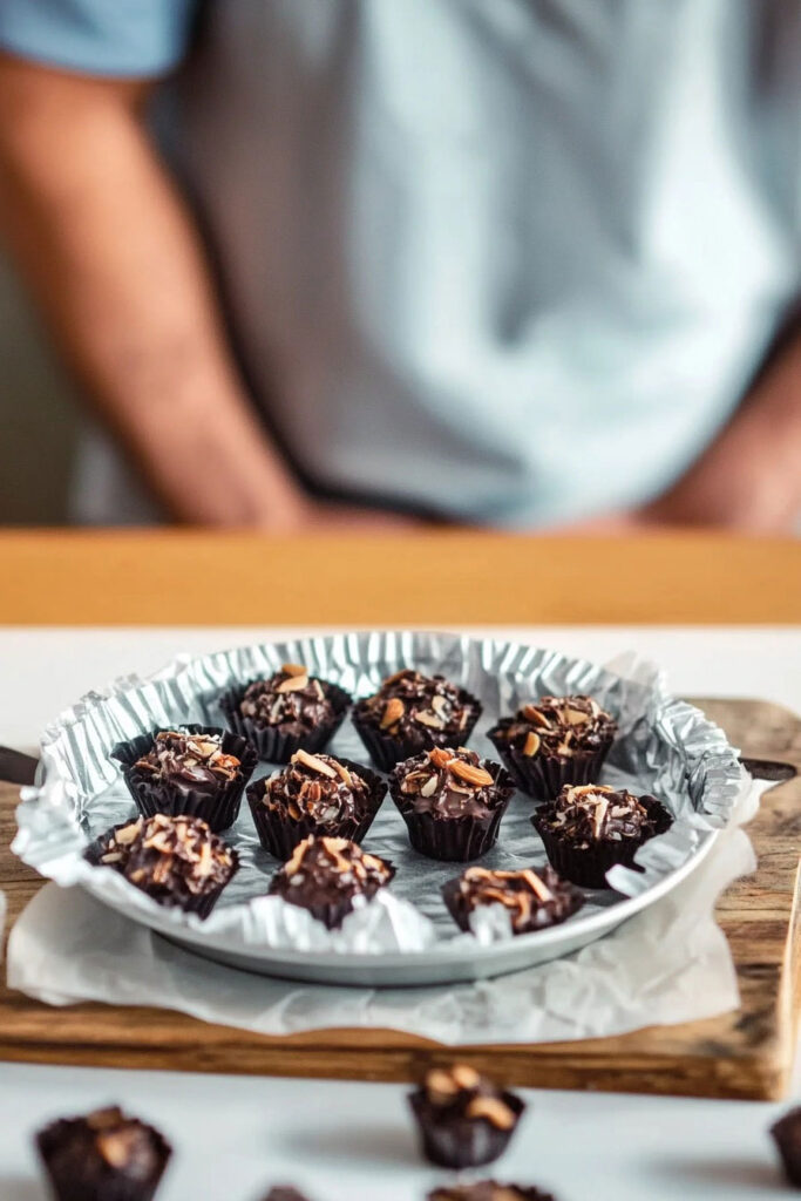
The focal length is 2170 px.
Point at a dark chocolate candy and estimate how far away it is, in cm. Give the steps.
Position in the image: (169, 860)
Opposite edges: (100, 840), (231, 877)
Size in the image = √((231 − 100)² + (877 − 840)²) = 136 px
Actual size ≈ 3.7 cm
Depth = focal length × actual size ÷ size in the image = 2170 × 3.7 ÷ 136 = 59.0 cm
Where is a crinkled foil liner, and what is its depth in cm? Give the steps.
Position in the image: (415, 896)
Opposite edges: (19, 806), (734, 764)
Size in the image = √((734 − 19)² + (806 − 764)²) = 716 px
Actual size ≈ 21.6 cm
Depth = focal length × actual size ÷ size in the image = 2170 × 21.6 ÷ 716 = 65.5 cm
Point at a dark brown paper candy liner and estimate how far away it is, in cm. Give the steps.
Position in the image: (156, 891)
Opposite edges: (86, 849), (216, 901)
Size in the image = √((216 − 86)² + (901 − 849)²) = 140 px
Actual size ≈ 3.8 cm
Depth = focal length × actual size ÷ size in the image = 2170 × 3.8 ÷ 140 = 58.9 cm
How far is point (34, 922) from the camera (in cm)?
58.3
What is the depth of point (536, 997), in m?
0.56
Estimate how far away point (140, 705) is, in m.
0.69
